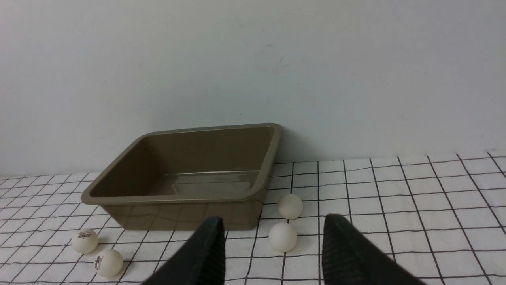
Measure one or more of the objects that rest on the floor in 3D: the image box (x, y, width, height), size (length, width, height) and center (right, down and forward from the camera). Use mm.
1. white ball: [269, 222, 28, 31], [37, 24, 35], [43, 136, 497] mm

